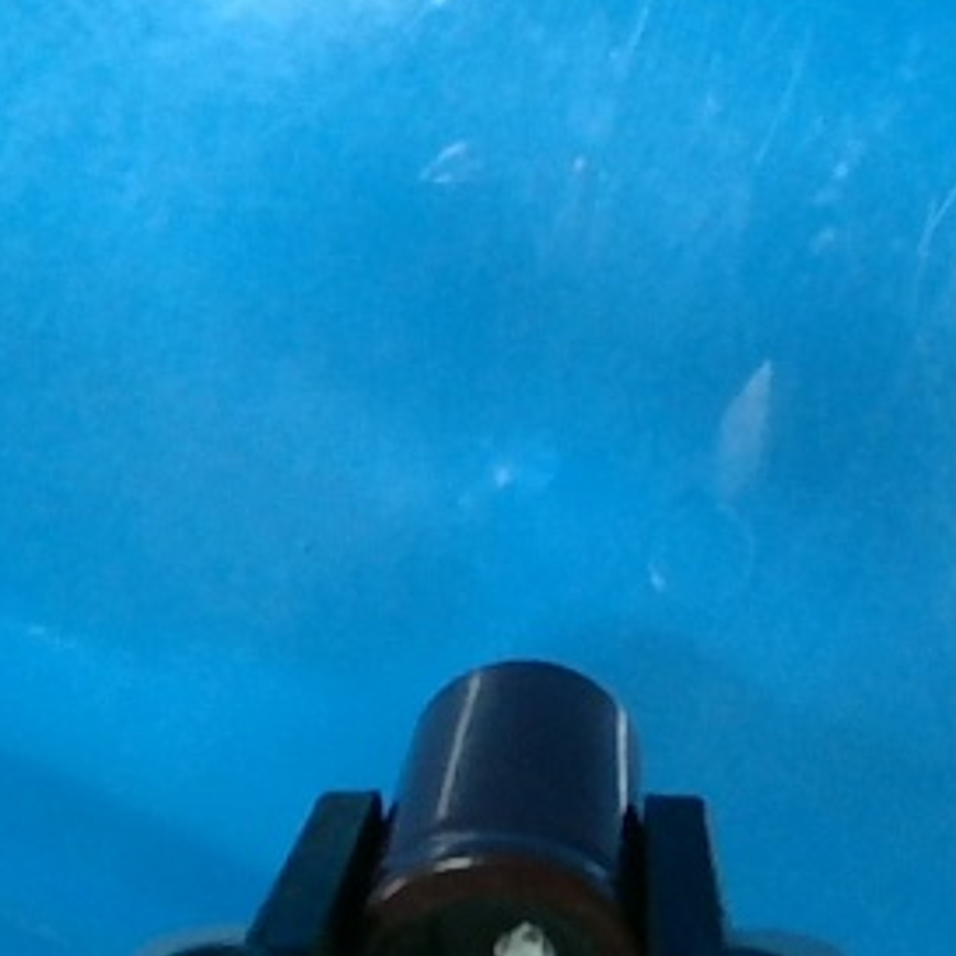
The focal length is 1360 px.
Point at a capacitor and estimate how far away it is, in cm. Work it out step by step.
Position in the image: (506, 880)
Opposite edges: (384, 857), (643, 919)
Size in the image = √((643 - 384)² + (919 - 857)²) = 266 px
Real size ≈ 2.6 cm
Depth = focal length × real size / size in the image = 1360 × 2.6 / 266 = 13.3 cm
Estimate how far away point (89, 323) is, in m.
0.198
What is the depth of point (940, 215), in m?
0.199
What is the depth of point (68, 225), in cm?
19.4
